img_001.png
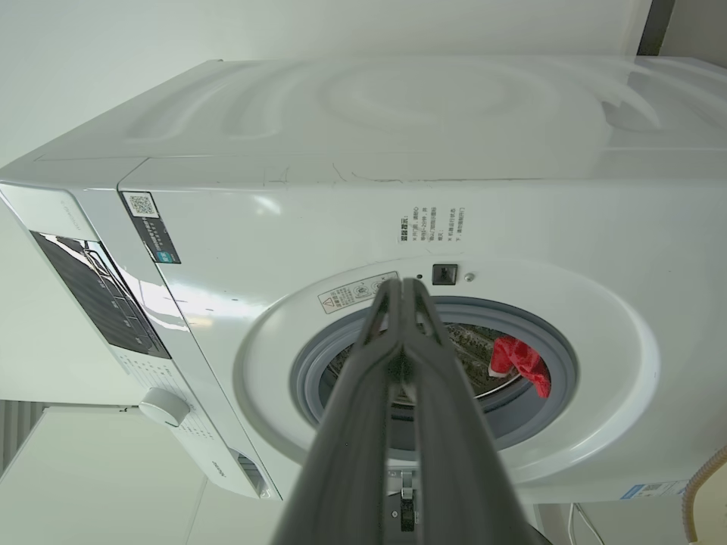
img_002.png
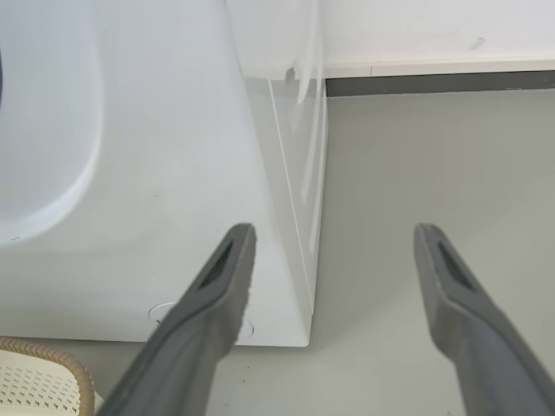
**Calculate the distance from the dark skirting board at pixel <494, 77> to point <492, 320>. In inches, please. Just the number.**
34.6

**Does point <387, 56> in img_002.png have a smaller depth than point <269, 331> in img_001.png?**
No

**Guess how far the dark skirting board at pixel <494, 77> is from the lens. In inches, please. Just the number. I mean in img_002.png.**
31.2

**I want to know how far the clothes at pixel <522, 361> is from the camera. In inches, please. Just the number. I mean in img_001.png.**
19.1

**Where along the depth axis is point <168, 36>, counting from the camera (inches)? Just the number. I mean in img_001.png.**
28.8

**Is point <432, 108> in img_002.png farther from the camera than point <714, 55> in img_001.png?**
Yes

